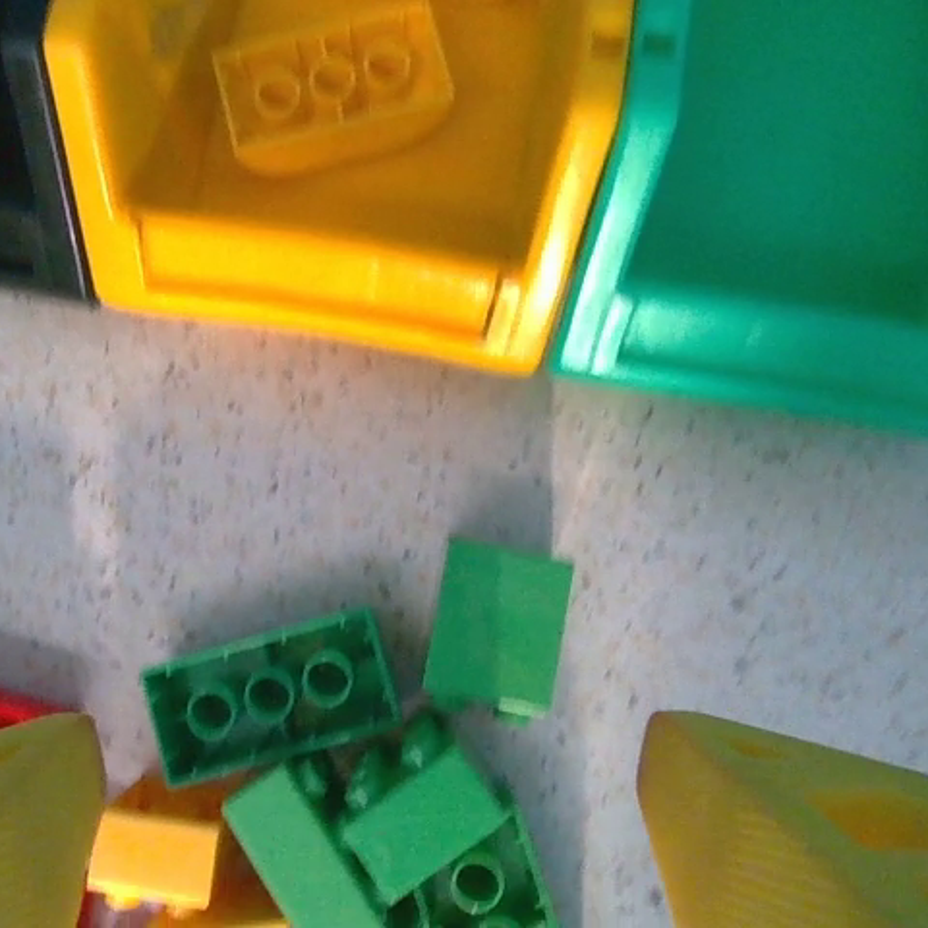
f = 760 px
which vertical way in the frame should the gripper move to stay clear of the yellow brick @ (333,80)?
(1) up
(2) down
(2) down

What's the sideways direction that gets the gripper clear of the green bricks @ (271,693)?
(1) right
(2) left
(1) right

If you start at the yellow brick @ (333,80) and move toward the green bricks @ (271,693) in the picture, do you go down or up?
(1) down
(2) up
(1) down

